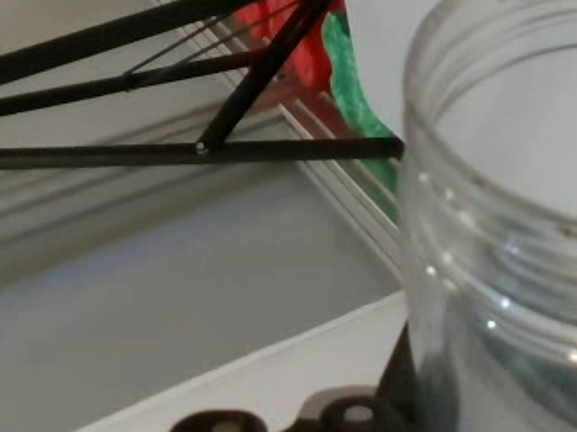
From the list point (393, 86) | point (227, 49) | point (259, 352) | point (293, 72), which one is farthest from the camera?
point (227, 49)

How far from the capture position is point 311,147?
763 mm

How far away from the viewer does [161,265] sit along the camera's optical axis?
0.988 meters

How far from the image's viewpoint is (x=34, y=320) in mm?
954

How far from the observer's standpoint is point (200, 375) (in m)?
0.861

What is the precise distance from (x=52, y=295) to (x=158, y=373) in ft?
0.517

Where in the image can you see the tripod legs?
[86,45]

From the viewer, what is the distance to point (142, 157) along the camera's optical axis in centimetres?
76.6

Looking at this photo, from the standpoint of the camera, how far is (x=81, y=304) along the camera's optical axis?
3.149ft

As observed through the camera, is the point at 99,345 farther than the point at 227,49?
No

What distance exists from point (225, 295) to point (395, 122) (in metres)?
0.278

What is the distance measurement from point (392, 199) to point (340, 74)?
0.132 m

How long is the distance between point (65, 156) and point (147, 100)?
0.392 meters

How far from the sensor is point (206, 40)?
4.134ft

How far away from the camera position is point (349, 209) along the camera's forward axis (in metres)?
0.945

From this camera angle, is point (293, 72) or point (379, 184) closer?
point (379, 184)

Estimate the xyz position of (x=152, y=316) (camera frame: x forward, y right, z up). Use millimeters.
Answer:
(931, -113, -85)

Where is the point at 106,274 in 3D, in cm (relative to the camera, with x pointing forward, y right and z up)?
(98.8, -16.1, -5.1)
